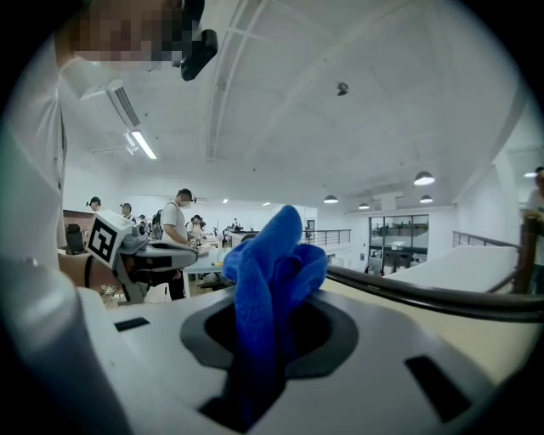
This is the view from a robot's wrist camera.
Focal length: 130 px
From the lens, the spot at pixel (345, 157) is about 3.49 meters away.
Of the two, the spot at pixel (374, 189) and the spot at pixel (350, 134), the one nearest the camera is the spot at pixel (350, 134).
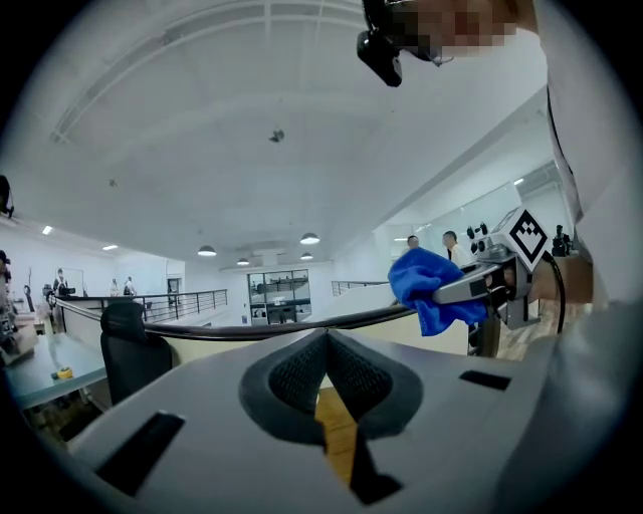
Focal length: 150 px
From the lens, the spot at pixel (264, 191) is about 3.48 meters away.
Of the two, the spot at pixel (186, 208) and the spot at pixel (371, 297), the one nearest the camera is the spot at pixel (371, 297).
